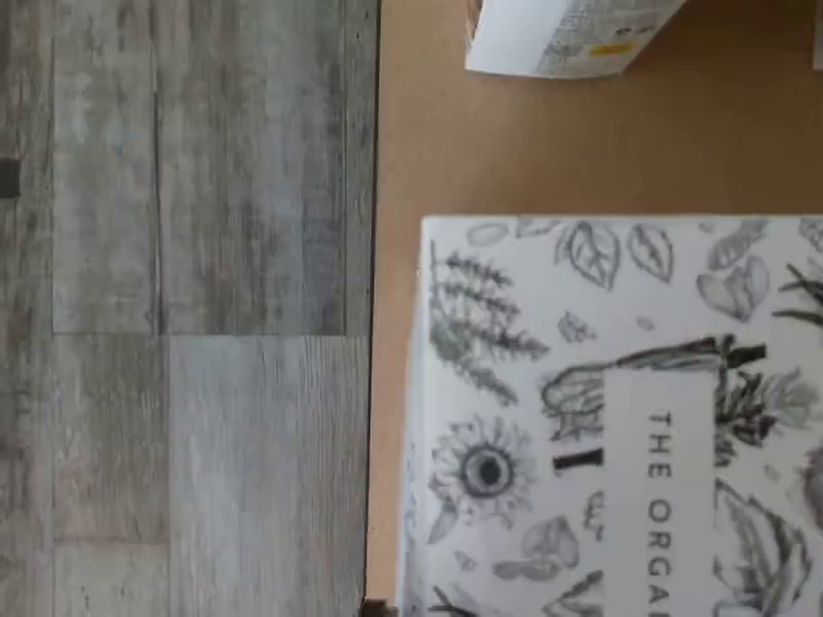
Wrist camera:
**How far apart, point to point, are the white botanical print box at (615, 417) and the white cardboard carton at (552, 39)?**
171 mm

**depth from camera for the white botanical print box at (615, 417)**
104 mm

